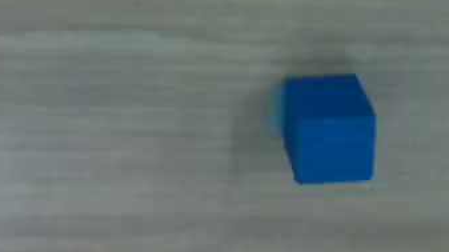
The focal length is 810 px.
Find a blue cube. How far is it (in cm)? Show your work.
Location: (325, 110)
Edge pixels: (325, 76), (331, 182)
Size in the image = sqrt((331 - 325)^2 + (182 - 76)^2) = 106 px
Physical size: about 3.5 cm
Distance from the camera = focal length * physical size / size in the image = 810 * 3.5 / 106 = 26.7 cm
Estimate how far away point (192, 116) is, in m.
0.279
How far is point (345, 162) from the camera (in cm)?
26.0
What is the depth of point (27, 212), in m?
0.290
